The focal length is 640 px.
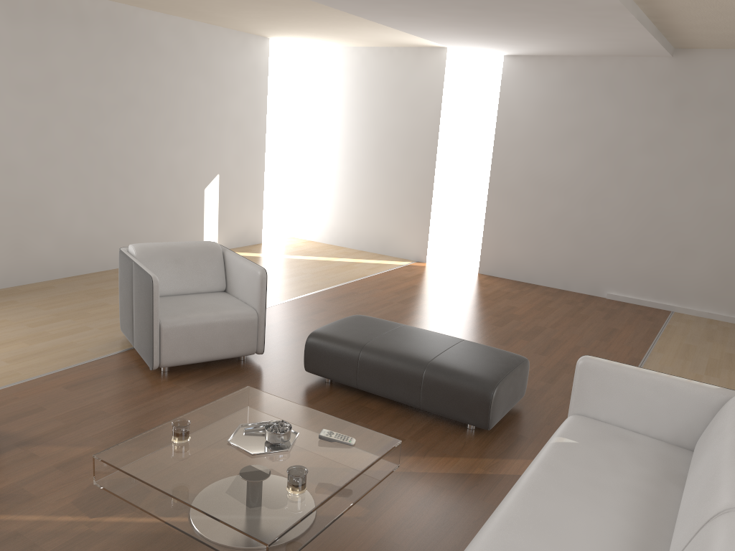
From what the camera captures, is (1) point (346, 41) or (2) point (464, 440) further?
(1) point (346, 41)

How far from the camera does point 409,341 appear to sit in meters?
3.97

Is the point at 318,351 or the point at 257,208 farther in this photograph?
the point at 257,208

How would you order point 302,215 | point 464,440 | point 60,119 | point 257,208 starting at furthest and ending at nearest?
point 302,215
point 257,208
point 60,119
point 464,440

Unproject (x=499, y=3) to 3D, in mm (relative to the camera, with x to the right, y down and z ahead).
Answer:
(893, -1848, 4318)

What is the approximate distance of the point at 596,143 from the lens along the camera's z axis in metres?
6.75

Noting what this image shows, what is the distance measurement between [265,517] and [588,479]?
1.23 meters

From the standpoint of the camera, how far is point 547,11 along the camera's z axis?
4.46 meters

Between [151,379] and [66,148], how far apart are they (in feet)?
9.85

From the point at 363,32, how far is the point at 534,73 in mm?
1915

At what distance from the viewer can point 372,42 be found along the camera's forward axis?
7.56 m

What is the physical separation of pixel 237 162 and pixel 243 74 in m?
1.04

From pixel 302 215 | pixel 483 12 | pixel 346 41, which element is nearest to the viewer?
pixel 483 12

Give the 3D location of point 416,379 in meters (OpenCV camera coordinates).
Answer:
(0.28, 0.60, 3.66)

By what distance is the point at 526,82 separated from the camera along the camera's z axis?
7.03 metres

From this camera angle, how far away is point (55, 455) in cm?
303

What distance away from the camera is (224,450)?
2.62 m

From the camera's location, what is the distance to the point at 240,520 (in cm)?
217

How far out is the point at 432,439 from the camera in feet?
11.4

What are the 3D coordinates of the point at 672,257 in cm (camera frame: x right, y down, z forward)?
(314, -18, 653)

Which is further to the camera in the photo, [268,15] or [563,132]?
[563,132]

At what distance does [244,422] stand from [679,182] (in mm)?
5347

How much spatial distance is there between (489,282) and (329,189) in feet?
8.71
